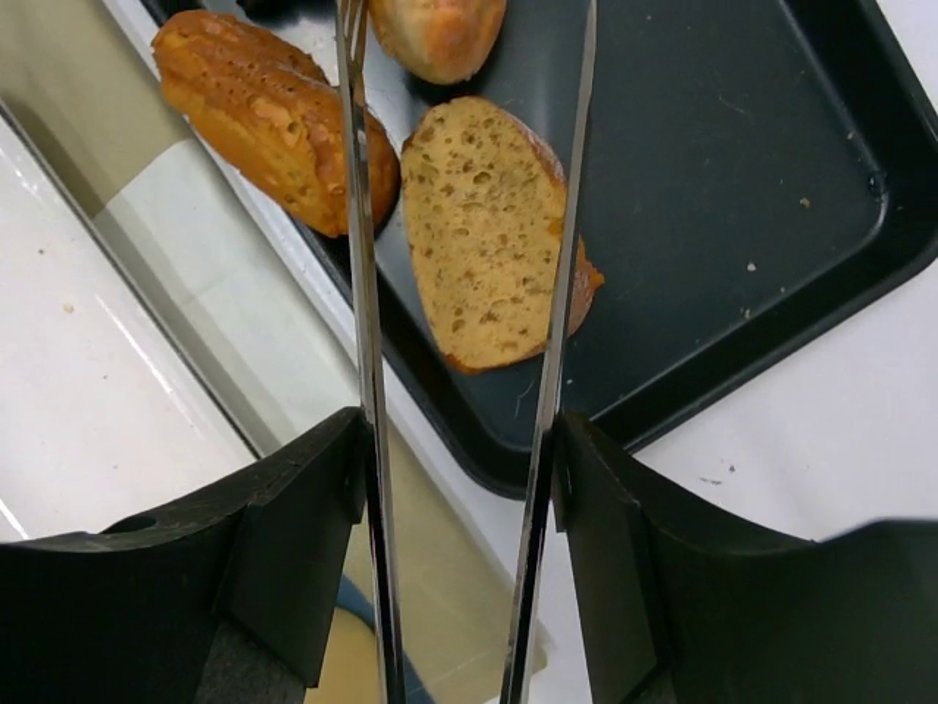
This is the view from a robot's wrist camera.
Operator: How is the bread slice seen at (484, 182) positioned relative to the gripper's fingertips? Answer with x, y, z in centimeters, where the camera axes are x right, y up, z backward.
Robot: (0.7, 8.6, -8.5)
